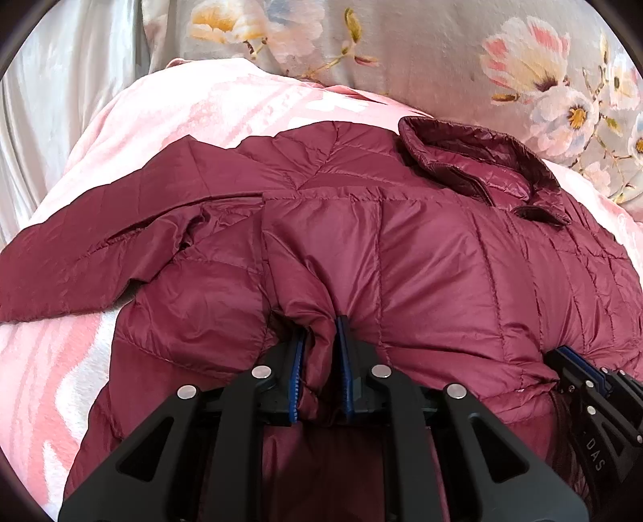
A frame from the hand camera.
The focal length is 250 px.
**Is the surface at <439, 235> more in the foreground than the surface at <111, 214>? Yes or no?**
yes

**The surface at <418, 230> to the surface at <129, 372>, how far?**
~16.5 centimetres

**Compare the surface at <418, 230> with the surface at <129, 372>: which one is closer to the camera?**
the surface at <129, 372>

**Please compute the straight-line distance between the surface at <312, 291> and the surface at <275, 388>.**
~4.8 centimetres

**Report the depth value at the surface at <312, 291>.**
~10.9 centimetres

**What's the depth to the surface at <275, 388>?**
~7.1 centimetres

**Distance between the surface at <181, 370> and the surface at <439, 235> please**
~14.5 centimetres

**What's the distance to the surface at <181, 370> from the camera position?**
~8.6 centimetres

